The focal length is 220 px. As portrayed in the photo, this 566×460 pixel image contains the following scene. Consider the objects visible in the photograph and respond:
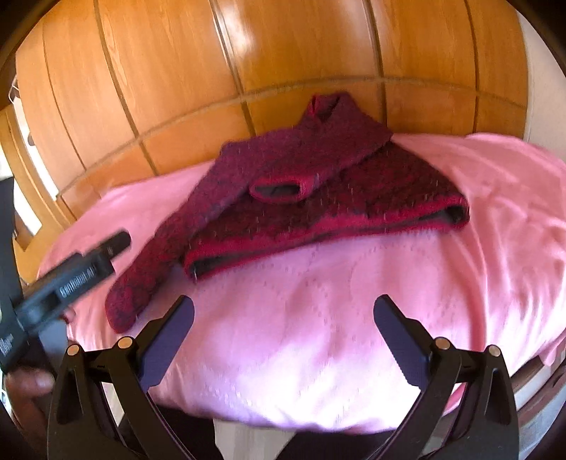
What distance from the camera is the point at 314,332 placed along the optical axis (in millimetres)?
181

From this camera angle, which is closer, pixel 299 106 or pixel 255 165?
pixel 255 165

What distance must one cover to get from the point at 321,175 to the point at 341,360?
0.677 ft

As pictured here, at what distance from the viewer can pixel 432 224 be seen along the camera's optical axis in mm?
209

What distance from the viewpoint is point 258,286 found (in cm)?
22.7

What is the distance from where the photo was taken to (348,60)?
0.40 metres

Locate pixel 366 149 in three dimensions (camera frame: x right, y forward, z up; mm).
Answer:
(143, 338, 150)

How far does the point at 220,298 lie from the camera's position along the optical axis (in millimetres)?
227

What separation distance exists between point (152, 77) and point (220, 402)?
0.74m

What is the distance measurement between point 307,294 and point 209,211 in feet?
0.52

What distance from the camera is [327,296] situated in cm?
20.3

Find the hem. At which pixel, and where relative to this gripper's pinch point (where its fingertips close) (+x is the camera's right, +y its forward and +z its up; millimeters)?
(318, 226), offset (34, 87, 46)

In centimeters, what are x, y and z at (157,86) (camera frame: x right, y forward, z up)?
(-36.5, 44.3, 43.5)

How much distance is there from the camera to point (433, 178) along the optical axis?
0.24 metres

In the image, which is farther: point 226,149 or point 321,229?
point 226,149

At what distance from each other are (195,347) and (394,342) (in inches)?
7.47

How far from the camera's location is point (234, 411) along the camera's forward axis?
0.15m

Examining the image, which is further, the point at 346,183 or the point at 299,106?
the point at 299,106
